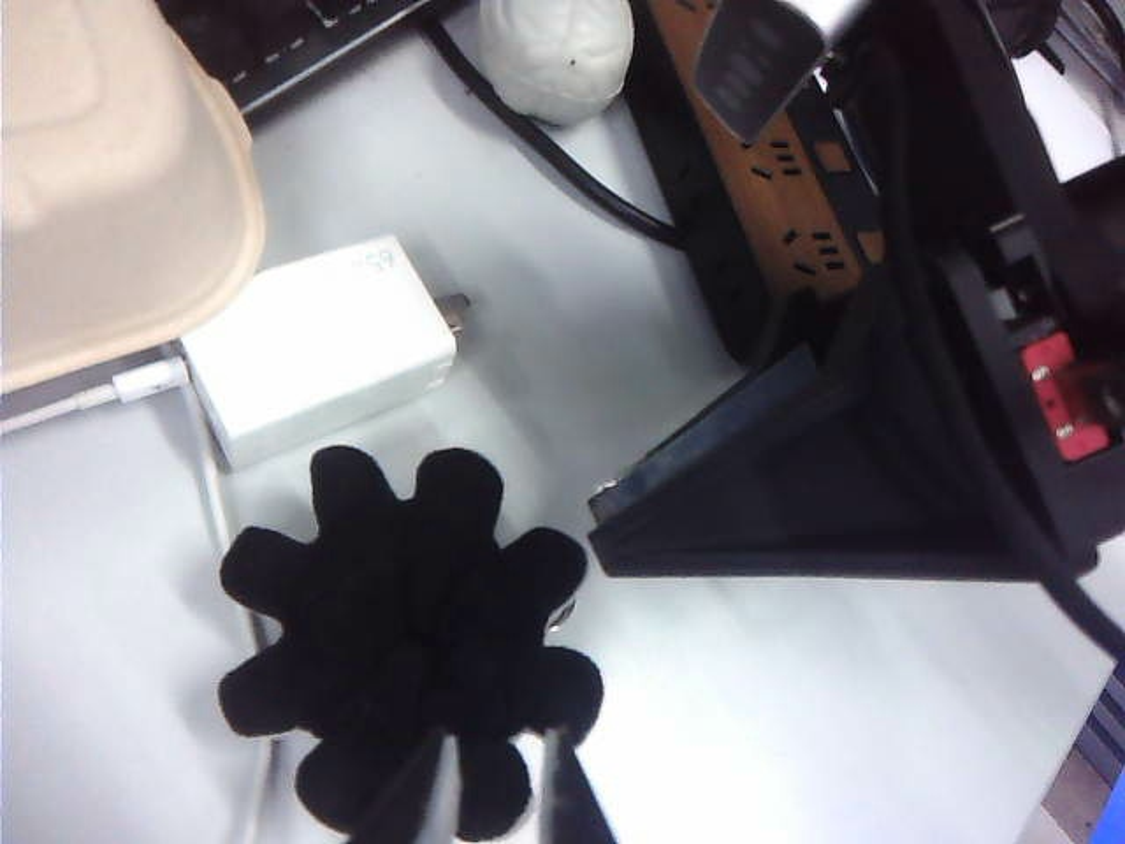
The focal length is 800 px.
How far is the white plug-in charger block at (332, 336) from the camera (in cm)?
21.6
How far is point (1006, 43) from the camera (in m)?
0.430
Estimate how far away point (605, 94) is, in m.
0.294
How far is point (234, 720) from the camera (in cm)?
18.1
